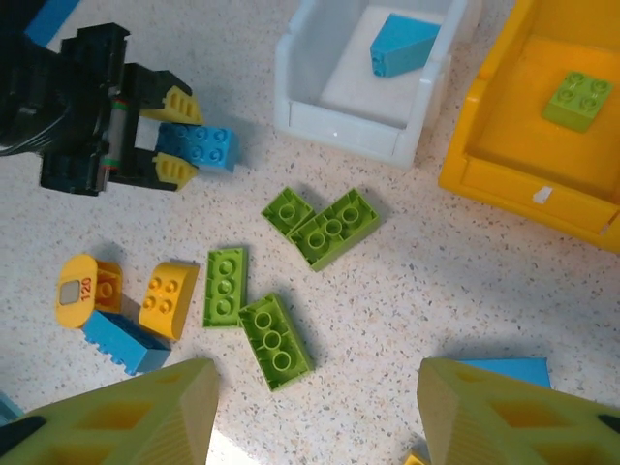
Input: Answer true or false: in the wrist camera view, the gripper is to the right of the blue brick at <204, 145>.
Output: true
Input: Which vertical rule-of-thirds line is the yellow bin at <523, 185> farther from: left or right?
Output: left
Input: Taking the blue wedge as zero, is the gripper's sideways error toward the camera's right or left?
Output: left
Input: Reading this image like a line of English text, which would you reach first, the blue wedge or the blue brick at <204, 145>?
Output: the blue brick
